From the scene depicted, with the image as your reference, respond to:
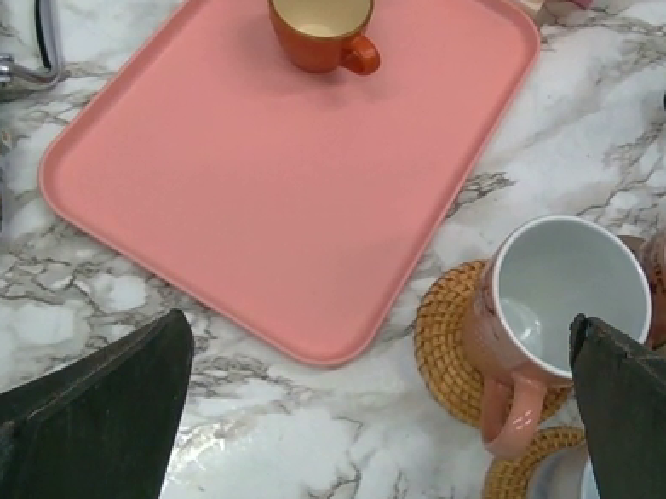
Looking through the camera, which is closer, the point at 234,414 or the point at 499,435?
the point at 499,435

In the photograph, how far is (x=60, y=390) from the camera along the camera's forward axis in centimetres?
10.5

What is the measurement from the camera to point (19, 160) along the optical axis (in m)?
0.419

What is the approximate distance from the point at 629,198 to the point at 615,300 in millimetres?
156

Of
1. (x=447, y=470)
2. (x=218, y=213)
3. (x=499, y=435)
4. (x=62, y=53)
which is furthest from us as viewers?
(x=62, y=53)

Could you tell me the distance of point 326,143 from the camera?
44.0 centimetres

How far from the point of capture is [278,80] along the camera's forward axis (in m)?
0.452

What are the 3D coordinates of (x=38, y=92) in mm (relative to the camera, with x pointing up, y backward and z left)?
(97, -435, 181)

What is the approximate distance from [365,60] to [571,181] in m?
0.168

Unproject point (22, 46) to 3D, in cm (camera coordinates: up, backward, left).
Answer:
(12.8, -44.4, 19.4)

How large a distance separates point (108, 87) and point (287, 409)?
0.734ft

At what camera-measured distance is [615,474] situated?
0.115 meters

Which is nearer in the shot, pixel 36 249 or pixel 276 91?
pixel 36 249

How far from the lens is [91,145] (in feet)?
1.388

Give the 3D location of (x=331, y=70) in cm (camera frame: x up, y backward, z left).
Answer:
(12.0, -45.1, 0.0)

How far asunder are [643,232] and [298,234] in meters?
0.239

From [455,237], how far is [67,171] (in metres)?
0.241

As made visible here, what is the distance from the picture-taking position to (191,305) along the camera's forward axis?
1.309ft

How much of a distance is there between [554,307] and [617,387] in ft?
0.905

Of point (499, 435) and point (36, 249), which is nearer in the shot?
point (499, 435)

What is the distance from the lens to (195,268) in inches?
15.92

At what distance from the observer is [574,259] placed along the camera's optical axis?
0.342m

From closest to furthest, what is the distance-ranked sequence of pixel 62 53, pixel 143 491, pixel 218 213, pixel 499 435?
pixel 143 491 < pixel 499 435 < pixel 218 213 < pixel 62 53
